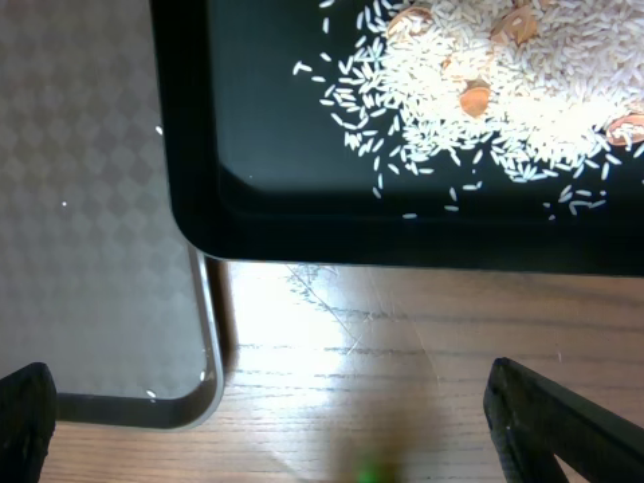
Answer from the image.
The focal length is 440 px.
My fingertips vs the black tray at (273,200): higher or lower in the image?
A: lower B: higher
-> A: lower
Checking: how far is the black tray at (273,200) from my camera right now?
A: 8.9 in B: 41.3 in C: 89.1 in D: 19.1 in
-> A: 8.9 in
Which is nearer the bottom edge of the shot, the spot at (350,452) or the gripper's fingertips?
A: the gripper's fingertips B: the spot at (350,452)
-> B: the spot at (350,452)
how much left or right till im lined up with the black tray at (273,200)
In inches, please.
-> right 0.2 in
